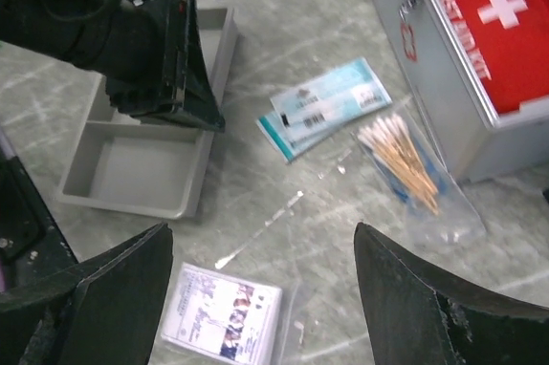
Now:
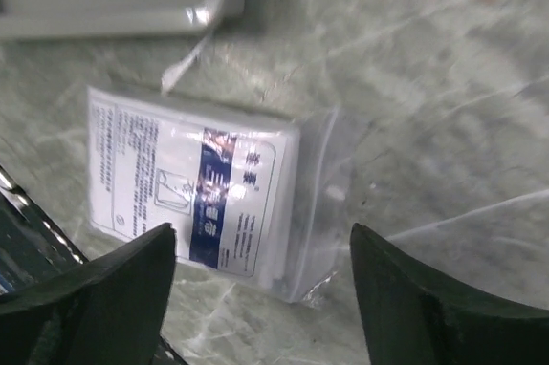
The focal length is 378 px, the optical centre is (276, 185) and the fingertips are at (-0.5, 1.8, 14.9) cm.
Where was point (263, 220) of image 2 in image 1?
[262, 331]
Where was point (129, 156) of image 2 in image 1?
[198, 296]
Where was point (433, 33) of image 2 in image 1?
[339, 252]
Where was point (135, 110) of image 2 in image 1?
[206, 273]
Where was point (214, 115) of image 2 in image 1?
[244, 279]
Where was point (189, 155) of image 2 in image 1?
[230, 296]
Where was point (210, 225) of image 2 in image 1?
[235, 332]
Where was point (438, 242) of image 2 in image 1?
[350, 353]
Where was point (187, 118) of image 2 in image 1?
[231, 278]
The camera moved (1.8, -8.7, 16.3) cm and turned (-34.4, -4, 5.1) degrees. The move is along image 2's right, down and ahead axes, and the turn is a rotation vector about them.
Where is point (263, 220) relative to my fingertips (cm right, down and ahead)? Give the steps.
Same point in image 1: (262, 331)
Lens distortion: small
With the camera's turn undone = (262, 331) rotated by (34.4, 4, -5.1) degrees = (292, 95)
Parallax in y = 95 - 220 = -125 px
Pixels from centre = 95 - 185 = -90 px
Depth = (focal length · move down - pixels from centre · move ahead) / parallax = (378 · (-8.7) - (-90) · 16.3) / (-125) = (-3288.6 - (-1467)) / (-125) = -1821.6 / (-125) = 14.6 cm
Right of the camera = (x - centre x) · depth / focal length = (263 - 276) · 14.6 / 378 = -0.5 cm
Down from the camera = (y - centre y) · depth / focal length = (220 - 185) · 14.6 / 378 = 1.4 cm
From the fingertips = (right, down, depth) - fingertips = (-0.5, 1.4, 14.6) - (-0.5, 1.8, 14.9) = (0.0, -0.4, -0.3) cm
Between the fingers? yes
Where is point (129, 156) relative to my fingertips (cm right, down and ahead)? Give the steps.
Same point in image 1: (198, 296)
Lens distortion: small
With the camera's turn undone = (198, 296) rotated by (34.4, 4, -5.1) degrees = (225, 68)
Parallax in x = 225 - 129 = 96 px
Pixels from centre = 225 - 276 = -51 px
Depth = (focal length · move right - pixels from centre · move ahead) / parallax = (378 · 1.8 - (-51) · 16.3) / 96 = (680.4 - (-831.3)) / 96 = 1511.7 / 96 = 15.7 cm
Right of the camera = (x - centre x) · depth / focal length = (129 - 276) · 15.7 / 378 = -6.1 cm
Down from the camera = (y - centre y) · depth / focal length = (156 - 185) · 15.7 / 378 = -1.2 cm
From the fingertips = (right, down, depth) - fingertips = (-6.1, -1.2, 15.7) - (-0.5, 1.8, 14.9) = (-5.6, -3.0, 0.8) cm
Between the fingers? no
